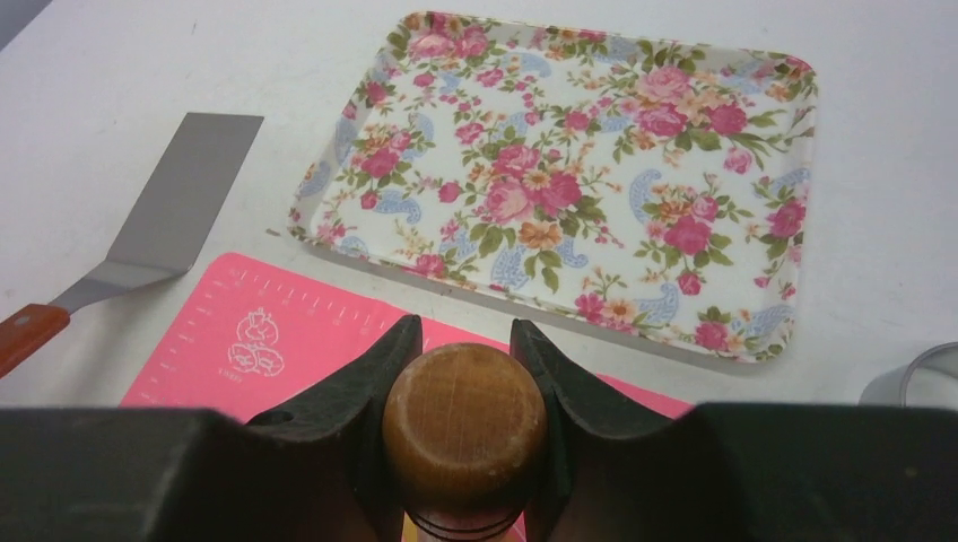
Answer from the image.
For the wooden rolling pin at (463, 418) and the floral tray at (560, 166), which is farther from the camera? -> Farther: the floral tray
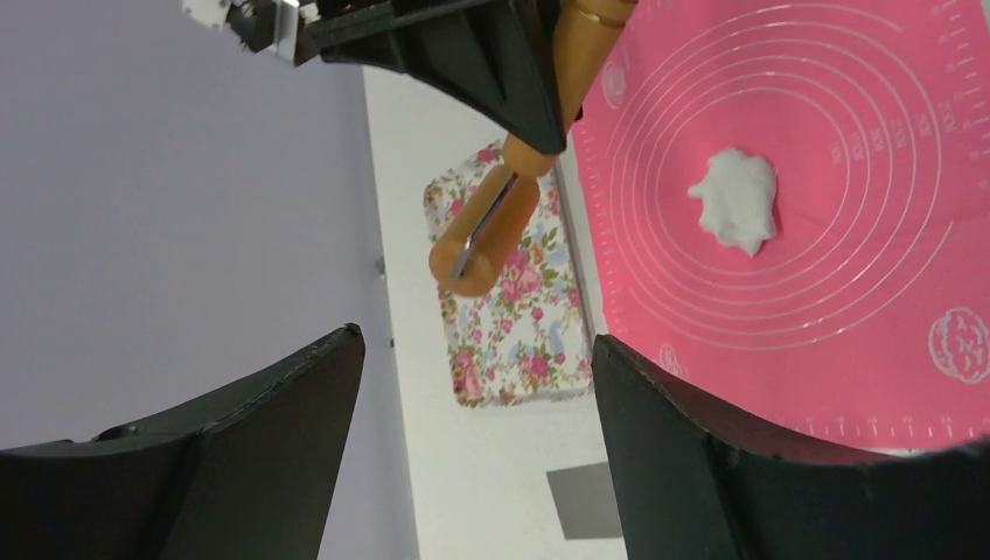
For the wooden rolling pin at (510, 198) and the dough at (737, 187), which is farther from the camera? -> Farther: the dough
